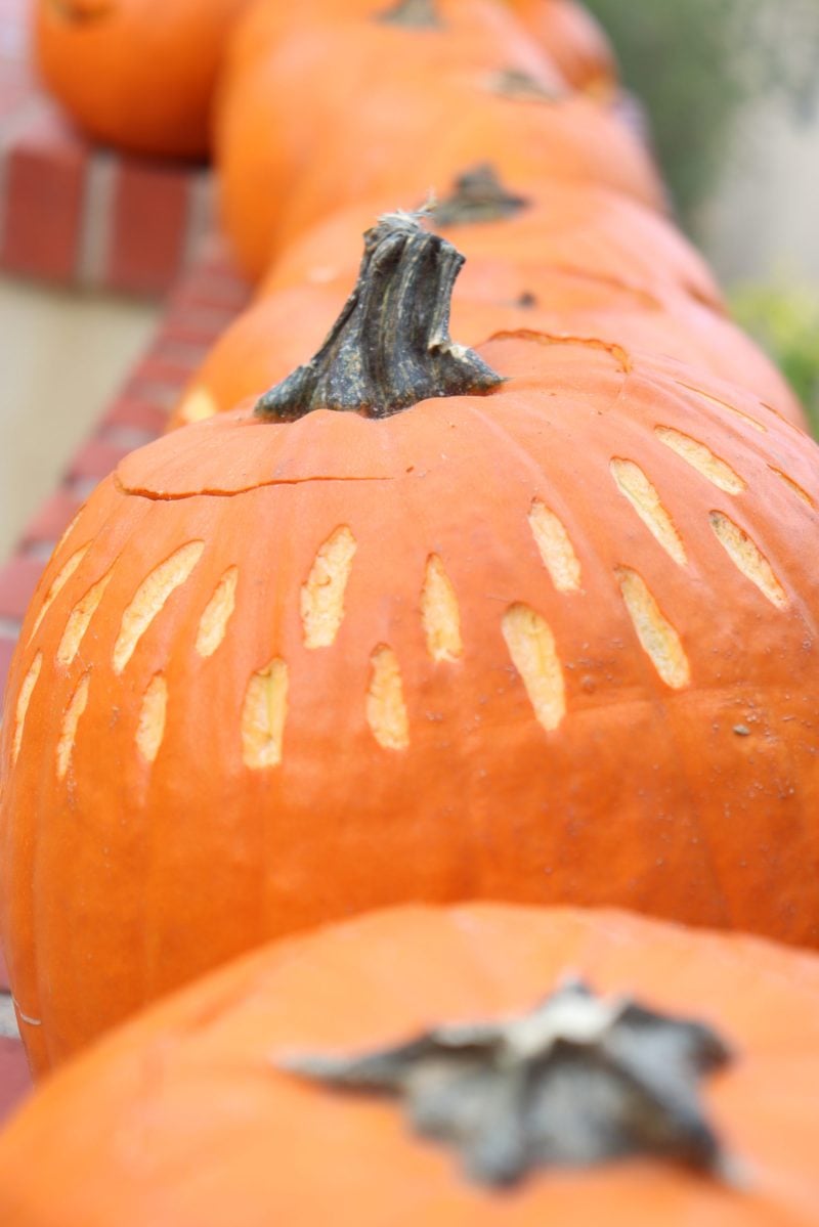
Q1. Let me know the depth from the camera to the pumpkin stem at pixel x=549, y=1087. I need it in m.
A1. 0.578 m

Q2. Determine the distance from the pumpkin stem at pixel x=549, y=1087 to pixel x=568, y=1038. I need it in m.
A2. 0.012 m

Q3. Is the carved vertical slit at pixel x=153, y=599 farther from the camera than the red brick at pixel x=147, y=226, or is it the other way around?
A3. the red brick

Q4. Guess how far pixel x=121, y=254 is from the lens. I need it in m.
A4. 1.620 m

